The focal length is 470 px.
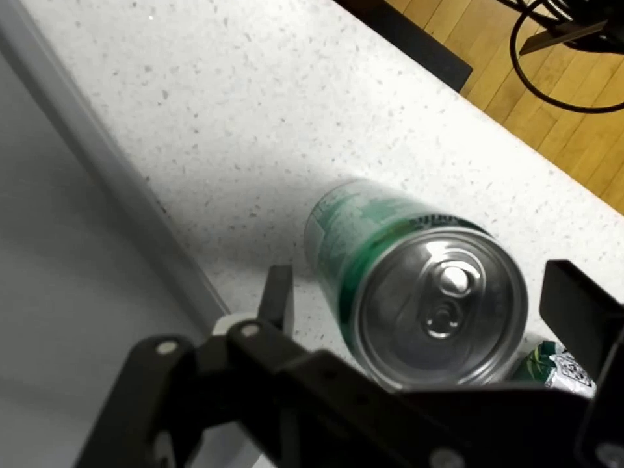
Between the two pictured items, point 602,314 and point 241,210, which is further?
point 241,210

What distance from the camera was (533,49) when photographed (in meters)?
0.418

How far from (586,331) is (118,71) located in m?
0.200

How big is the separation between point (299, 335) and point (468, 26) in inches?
40.86

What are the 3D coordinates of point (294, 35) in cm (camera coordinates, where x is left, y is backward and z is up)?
(0.8, -20.9, 8.8)

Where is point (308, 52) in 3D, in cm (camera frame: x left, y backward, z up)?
(0.2, -21.2, 8.1)

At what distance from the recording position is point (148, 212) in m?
0.202

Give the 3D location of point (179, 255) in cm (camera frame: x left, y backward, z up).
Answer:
(5.7, -20.8, -0.9)

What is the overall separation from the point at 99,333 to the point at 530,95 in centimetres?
115.8

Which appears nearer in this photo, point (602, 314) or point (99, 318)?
point (602, 314)

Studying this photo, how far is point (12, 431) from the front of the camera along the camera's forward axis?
0.233 m

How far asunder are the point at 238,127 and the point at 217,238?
0.053 m

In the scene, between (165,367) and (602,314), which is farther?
(602,314)

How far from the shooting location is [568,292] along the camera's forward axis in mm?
143

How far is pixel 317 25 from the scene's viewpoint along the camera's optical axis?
0.686 ft

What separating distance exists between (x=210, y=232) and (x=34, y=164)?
0.078m

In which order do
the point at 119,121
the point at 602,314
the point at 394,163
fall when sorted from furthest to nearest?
the point at 394,163 → the point at 119,121 → the point at 602,314

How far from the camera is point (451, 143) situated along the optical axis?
0.231 m

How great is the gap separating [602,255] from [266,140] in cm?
19.6

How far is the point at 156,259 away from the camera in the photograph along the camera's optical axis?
0.728ft

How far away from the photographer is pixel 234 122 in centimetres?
21.5

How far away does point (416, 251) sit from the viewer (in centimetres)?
13.2

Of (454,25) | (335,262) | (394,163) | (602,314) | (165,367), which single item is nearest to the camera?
(165,367)
